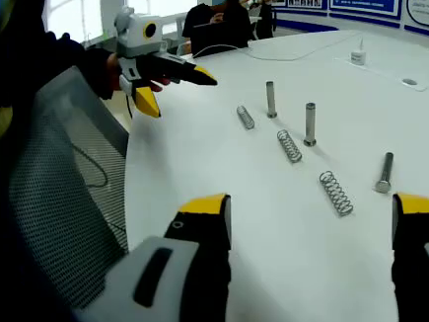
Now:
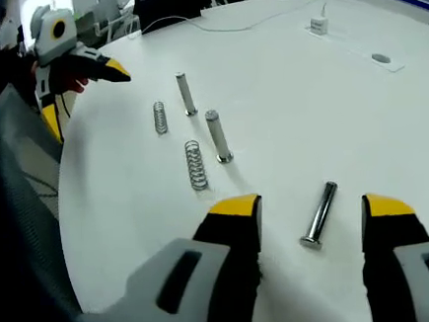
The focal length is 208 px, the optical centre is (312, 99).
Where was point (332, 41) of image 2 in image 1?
[370, 70]
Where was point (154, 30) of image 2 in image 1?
[205, 55]
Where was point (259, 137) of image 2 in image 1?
[333, 130]
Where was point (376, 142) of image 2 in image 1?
[414, 133]
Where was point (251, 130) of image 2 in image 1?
[326, 126]
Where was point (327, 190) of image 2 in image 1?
[389, 156]
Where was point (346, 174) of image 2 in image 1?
[398, 151]
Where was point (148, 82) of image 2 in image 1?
[220, 94]
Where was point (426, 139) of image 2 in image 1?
out of view
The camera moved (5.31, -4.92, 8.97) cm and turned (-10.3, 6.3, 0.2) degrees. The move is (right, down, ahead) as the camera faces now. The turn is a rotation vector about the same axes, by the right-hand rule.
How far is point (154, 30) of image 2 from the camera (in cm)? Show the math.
In image 1: (205, 55)
Lens distortion: too large to triangulate
Depth by eye ≈ 51.5 cm
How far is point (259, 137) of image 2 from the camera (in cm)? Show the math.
In image 1: (333, 130)
Lens distortion: small
With the camera's turn undone = (333, 130) rotated by (10.3, -6.3, -0.2) degrees = (310, 92)
Parallax in x = 310 − 259 = 51 px
Pixels from centre = 310 − 312 = -2 px
Depth = (focal length × move right − pixels from centre × move ahead) / parallax = (208 × 5.31 − (-2) × 8.97) / 51 = (1104.48 − (-17.94)) / 51 = 1122.42 / 51 = 22.0 cm
